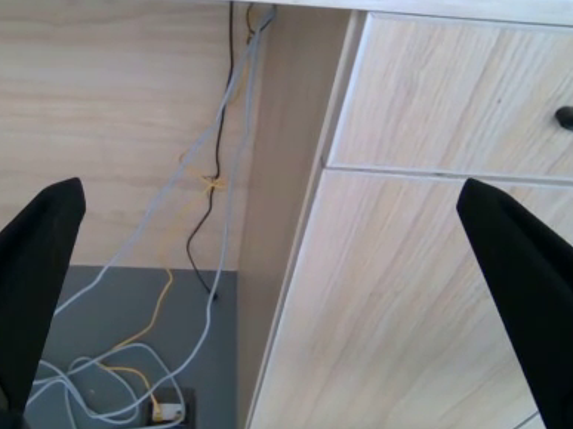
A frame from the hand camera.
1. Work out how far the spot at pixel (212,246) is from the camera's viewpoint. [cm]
approximately 117.9 cm
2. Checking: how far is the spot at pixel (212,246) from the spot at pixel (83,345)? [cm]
approximately 37.2 cm
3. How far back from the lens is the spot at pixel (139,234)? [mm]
approximately 1136 mm
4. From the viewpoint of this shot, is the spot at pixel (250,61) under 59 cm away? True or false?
false
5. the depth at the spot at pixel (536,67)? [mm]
approximately 328 mm
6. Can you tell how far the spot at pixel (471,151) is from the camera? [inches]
approximately 14.8 in
